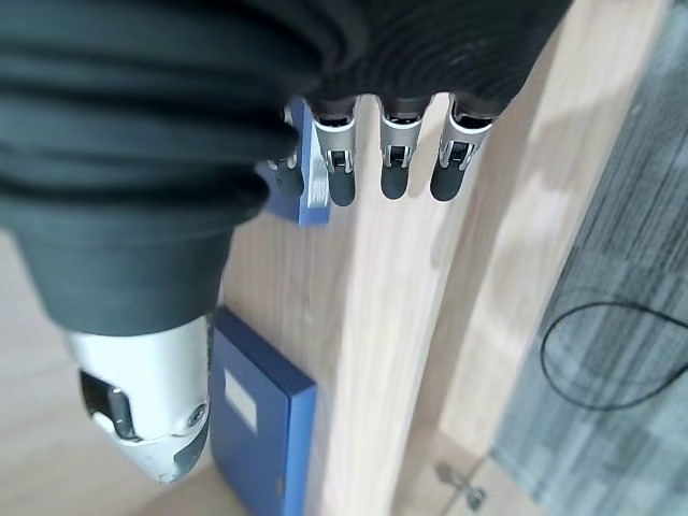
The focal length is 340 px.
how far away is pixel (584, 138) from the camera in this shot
0.493 meters
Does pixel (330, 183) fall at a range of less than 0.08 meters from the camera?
no
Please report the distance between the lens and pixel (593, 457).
0.633 meters
